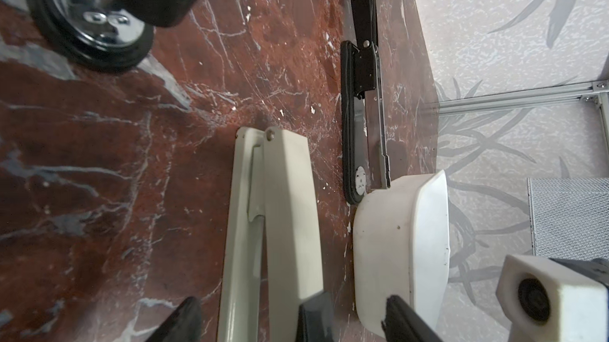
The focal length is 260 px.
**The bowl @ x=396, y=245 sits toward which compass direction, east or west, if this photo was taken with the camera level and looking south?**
west

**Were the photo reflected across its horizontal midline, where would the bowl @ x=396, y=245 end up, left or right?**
right

